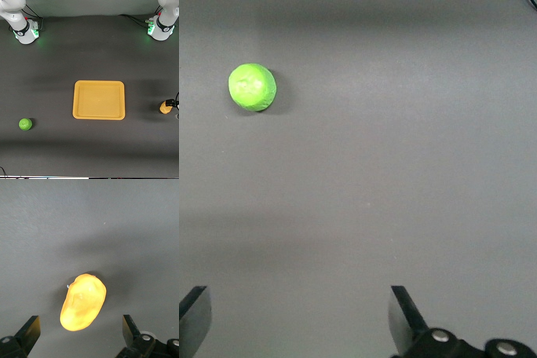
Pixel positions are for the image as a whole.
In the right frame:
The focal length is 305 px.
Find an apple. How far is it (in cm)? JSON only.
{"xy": [252, 86], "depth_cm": 47.1}
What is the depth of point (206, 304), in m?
0.149
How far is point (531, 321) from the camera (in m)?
0.626
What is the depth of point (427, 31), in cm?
51.5
